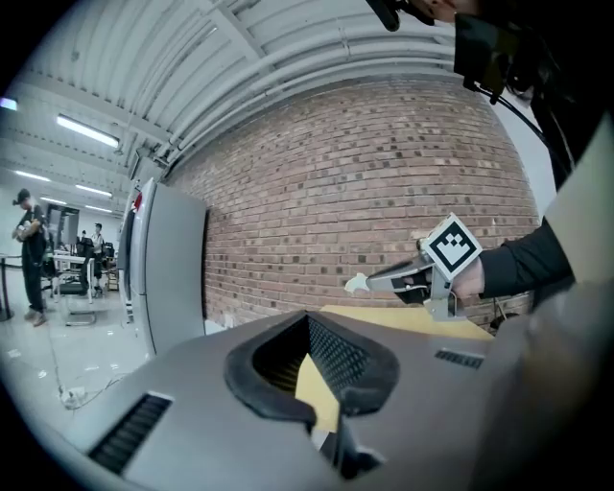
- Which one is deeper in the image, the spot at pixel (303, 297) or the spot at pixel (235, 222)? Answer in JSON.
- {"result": "spot at pixel (235, 222)"}
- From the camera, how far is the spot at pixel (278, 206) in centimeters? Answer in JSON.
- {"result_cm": 96.9}
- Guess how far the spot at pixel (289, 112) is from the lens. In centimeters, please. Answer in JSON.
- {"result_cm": 106.2}
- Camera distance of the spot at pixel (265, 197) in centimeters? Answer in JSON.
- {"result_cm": 102.5}
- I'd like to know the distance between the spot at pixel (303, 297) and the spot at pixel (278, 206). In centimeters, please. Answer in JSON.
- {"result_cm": 61.8}
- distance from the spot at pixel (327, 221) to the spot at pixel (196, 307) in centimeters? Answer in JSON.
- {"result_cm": 135.5}
